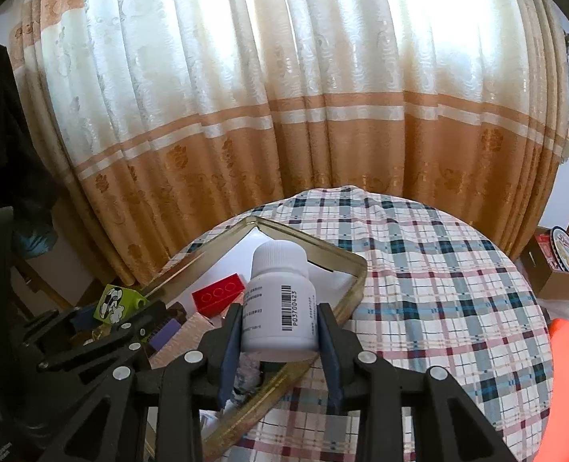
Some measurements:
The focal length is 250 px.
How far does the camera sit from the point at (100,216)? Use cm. 83.2cm
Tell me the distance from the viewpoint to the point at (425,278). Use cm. 27.6cm
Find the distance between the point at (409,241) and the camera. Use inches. 13.0in
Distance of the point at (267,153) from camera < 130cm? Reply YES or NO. YES
